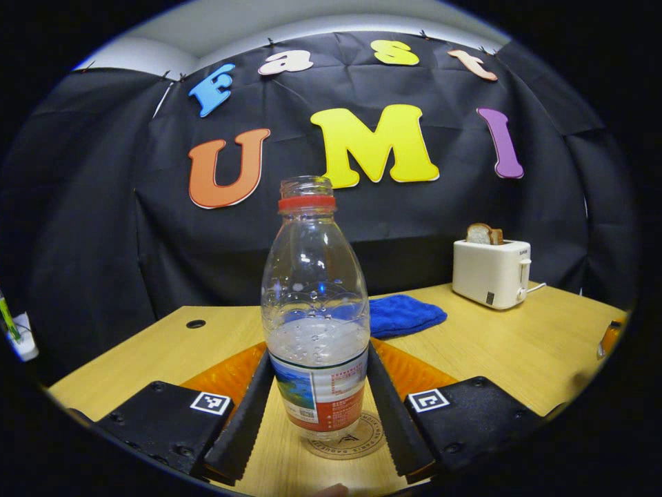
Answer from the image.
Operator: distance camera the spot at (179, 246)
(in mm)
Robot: Roughly 557 millimetres.
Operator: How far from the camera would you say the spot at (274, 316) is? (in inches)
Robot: Roughly 3.7 inches.
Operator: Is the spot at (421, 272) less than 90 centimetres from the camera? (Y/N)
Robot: Y.
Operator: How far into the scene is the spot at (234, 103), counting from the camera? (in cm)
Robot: Roughly 54.7 centimetres.
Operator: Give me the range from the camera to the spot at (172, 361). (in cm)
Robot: Roughly 26.2 centimetres.
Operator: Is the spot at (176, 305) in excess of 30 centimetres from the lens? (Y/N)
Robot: Y.
